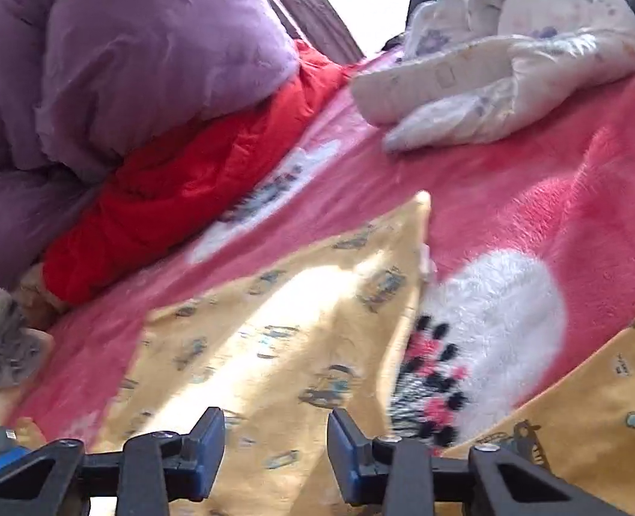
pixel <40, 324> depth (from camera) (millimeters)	674
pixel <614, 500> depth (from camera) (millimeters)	110
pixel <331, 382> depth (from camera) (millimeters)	232
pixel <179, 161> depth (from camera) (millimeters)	607
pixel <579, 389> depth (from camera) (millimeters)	148
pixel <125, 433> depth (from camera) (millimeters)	300
